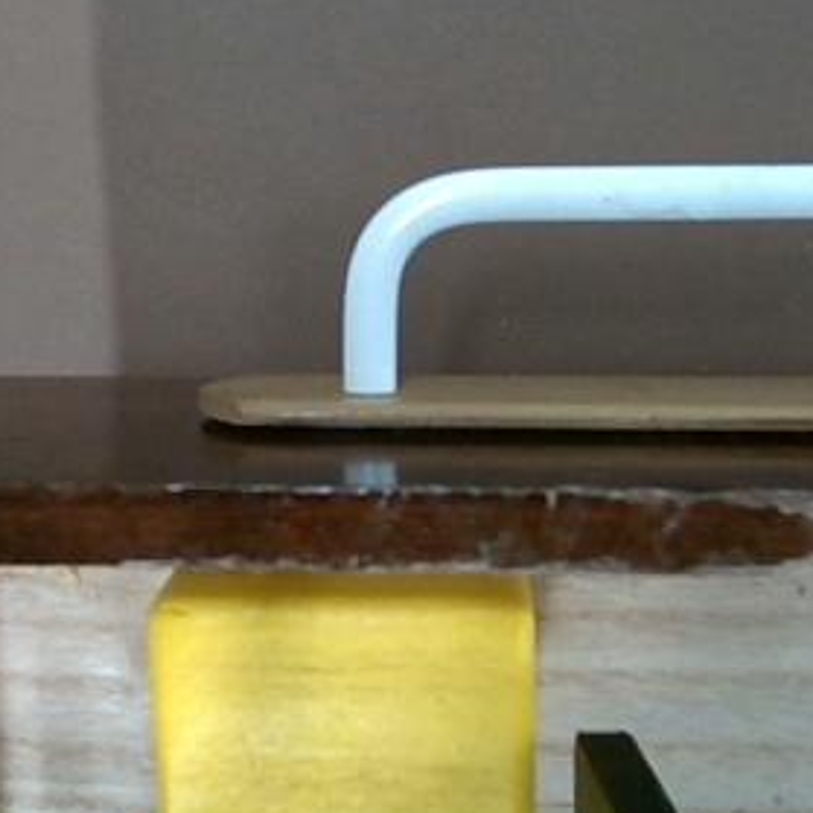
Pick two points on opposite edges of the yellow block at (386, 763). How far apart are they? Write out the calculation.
Physical size ≈ 4.9 cm
Edge pixels: (158, 763), (531, 763)
Size in pixels = 531 - 158 = 373 px
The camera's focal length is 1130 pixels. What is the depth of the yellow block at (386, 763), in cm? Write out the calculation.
Distance = focal length × physical size / size in pixels = 1130 × 4.9 / 373 = 14.8 cm
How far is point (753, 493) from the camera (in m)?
0.115
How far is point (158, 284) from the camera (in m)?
0.281
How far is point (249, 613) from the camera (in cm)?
14.4
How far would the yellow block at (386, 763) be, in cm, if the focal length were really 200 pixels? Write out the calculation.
Distance = focal length × physical size / size in pixels = 200 × 4.9 / 373 = 2.6 cm
